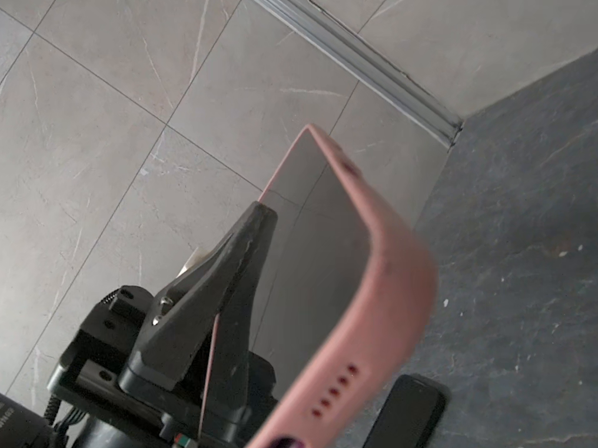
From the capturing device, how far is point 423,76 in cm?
76.6

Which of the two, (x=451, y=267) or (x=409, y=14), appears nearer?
(x=451, y=267)

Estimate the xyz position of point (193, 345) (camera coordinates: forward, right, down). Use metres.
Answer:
(0.146, -0.041, 0.044)

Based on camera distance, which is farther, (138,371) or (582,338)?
(582,338)

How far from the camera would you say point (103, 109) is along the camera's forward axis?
62.1cm

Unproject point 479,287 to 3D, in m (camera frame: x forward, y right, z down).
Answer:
(0.489, 0.195, 0.070)

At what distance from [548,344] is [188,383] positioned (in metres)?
0.344

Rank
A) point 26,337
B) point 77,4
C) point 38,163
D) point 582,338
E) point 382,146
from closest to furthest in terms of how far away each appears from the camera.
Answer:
point 582,338
point 26,337
point 38,163
point 77,4
point 382,146

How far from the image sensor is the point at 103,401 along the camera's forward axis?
143 millimetres

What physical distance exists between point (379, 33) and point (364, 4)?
0.054 metres

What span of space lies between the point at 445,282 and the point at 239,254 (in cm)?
43.7

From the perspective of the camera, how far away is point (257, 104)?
0.715 metres

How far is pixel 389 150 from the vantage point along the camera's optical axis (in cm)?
79.2

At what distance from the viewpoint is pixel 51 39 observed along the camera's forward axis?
60.5cm

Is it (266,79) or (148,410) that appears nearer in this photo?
(148,410)

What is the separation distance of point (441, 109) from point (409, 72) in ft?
0.286

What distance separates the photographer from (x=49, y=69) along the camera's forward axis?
0.598 m

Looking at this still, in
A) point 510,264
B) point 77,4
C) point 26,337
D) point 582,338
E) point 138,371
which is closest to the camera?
point 138,371

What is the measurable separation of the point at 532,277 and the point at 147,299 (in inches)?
15.20

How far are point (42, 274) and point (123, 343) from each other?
513 millimetres

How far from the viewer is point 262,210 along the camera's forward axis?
6.52 inches

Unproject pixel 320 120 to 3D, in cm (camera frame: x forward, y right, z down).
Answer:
(75.3, 2.9, -17.1)

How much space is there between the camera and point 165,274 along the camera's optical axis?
0.623 metres
